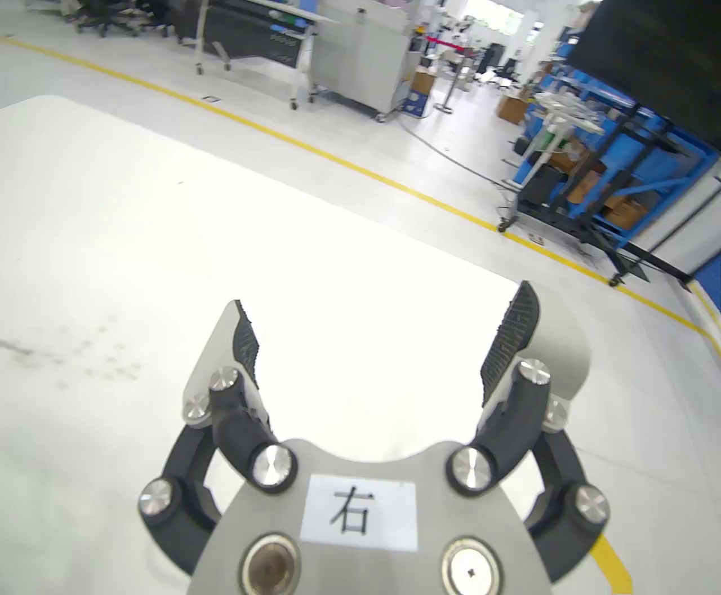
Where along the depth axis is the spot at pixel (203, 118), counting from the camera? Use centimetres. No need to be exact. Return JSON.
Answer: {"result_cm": 204}
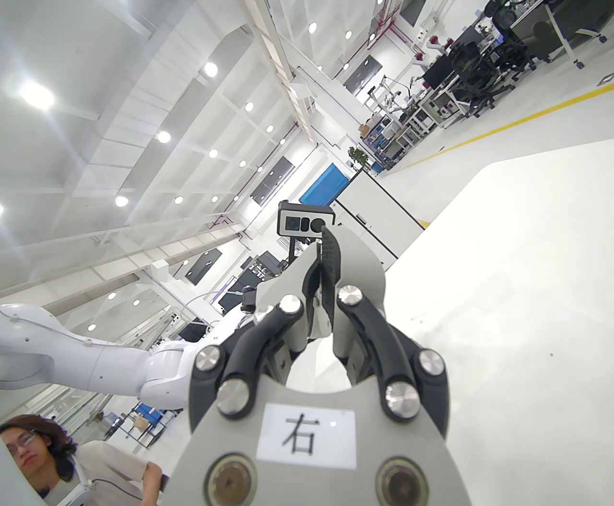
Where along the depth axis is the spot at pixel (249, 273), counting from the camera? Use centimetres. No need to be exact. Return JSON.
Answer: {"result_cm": 534}
